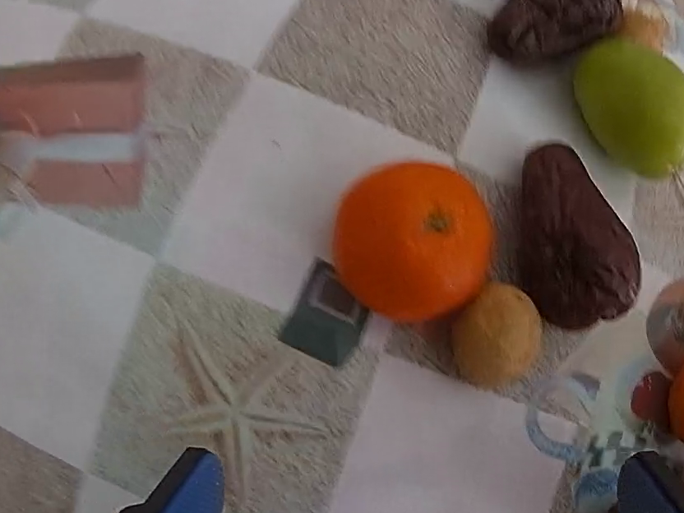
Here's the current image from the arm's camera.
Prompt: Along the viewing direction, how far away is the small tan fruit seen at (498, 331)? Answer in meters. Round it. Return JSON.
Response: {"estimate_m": 0.12}

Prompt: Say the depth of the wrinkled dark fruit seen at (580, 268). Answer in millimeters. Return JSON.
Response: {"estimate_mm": 126}

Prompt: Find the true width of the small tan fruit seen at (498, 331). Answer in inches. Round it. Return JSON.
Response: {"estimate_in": 1}

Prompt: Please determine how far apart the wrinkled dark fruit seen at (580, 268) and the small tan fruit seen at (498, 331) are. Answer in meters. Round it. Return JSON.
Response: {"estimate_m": 0.03}

